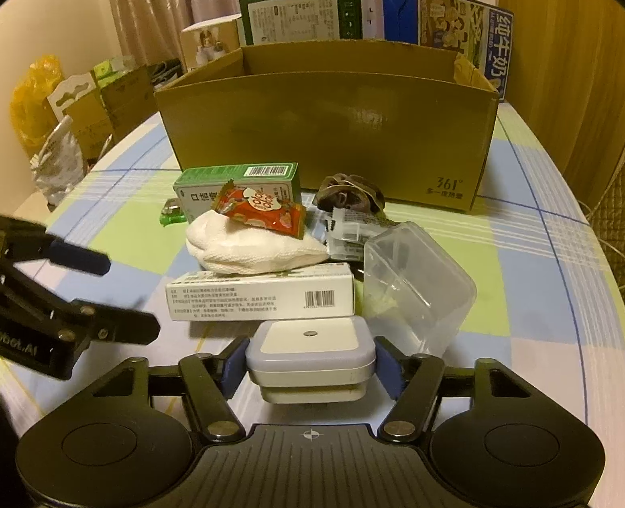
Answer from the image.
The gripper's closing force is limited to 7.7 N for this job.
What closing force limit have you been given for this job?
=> My closing force is limited to 7.7 N.
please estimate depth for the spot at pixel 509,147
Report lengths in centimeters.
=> 37.2 centimeters
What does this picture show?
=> It shows a black gripper at a small white and grey case on a cluttered table, with an open cardboard box behind the clutter.
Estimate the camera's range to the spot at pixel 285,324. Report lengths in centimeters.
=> 14.8 centimeters
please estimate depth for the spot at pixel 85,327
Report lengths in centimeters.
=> 9.9 centimeters
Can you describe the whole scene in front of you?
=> A table with a checked cloth in blue, green and white holds a pile of small items, including cartons, a folded white cloth, a red snack packet and a clear plastic container. A white and grey case sits between the black gripper's fingers at the front. Behind the pile stands an open brown cardboard box, with more boxes further back.
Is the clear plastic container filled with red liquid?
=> No, it looks empty.
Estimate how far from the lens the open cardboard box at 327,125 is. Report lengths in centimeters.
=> 24.9 centimeters
